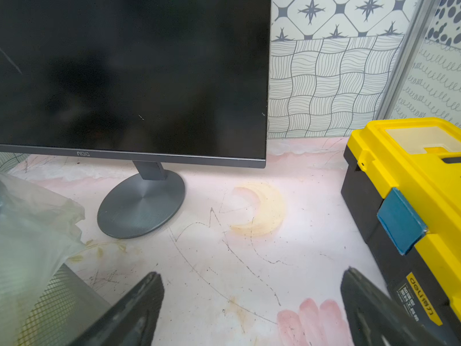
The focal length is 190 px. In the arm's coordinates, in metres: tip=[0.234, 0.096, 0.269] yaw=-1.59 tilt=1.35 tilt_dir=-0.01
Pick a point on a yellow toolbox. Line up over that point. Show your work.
Yellow toolbox: at (435, 196)
Going straight down, the gripper lands: below the picture
Error right in the picture ≈ 0.214 m
Error up in the picture ≈ 0.117 m
Picture right, in the arm's axes = (cos(yaw), sin(yaw)) = (cos(-1.59), sin(-1.59)) = (-0.019, -1.000)
Picture up, in the arm's axes = (-sin(yaw), cos(yaw)) = (1.000, -0.019)
Move = error right · picture right + error up · picture up = 0.214 · (-0.019, -1.000) + 0.117 · (1.000, -0.019) = (0.113, -0.216) m
New position = tip + move = (0.234, 0.096) + (0.113, -0.216) = (0.347, -0.120) m
Length of the move = √(0.113² + (-0.216)²) = 0.244 m
Already lined up (within 0.02 m)? 0.244 ≥ 0.02, so no
